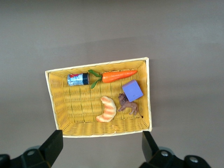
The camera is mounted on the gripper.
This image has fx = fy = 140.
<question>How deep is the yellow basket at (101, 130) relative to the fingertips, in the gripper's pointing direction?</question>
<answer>about 0.383 m</answer>
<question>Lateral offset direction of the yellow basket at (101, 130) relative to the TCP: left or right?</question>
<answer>left</answer>
